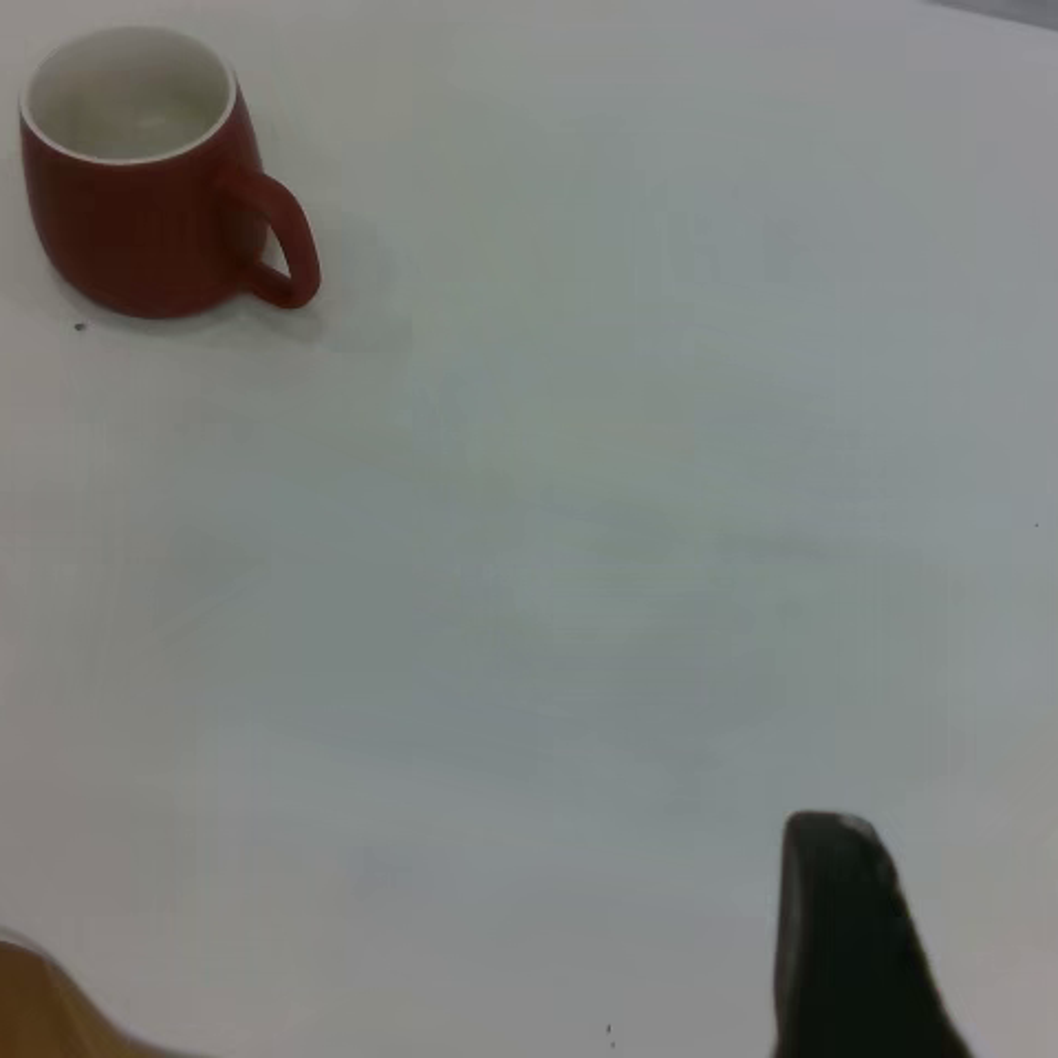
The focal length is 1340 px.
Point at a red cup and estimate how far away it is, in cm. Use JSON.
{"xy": [137, 186], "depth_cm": 51.4}
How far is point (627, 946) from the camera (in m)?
0.47
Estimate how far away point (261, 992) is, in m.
0.45
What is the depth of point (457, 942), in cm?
46.1
